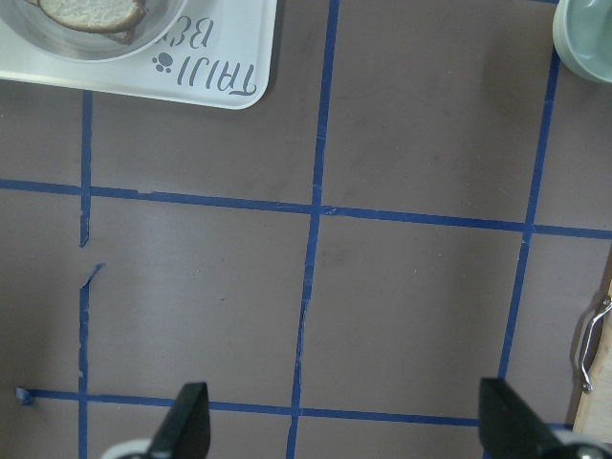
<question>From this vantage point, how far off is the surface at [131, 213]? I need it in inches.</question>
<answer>18.8 in</answer>
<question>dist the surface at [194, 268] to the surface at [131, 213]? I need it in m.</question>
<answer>0.089 m</answer>
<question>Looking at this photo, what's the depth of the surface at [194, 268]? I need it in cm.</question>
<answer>49.1 cm</answer>
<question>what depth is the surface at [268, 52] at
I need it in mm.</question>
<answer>454 mm</answer>
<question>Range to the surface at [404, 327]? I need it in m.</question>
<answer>0.511 m</answer>
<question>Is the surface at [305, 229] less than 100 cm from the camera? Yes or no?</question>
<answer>yes</answer>
